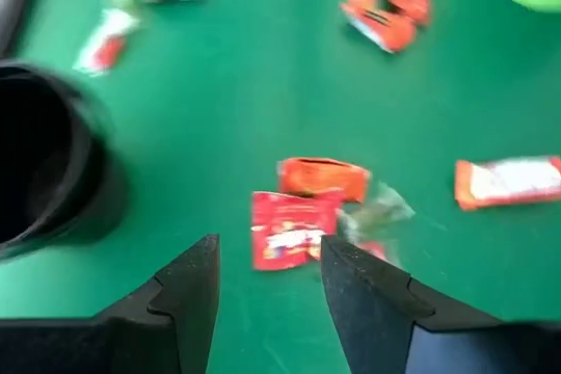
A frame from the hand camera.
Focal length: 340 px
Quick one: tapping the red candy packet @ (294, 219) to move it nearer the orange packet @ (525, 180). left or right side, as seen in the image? Left
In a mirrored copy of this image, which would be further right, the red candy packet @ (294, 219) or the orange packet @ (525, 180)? The red candy packet
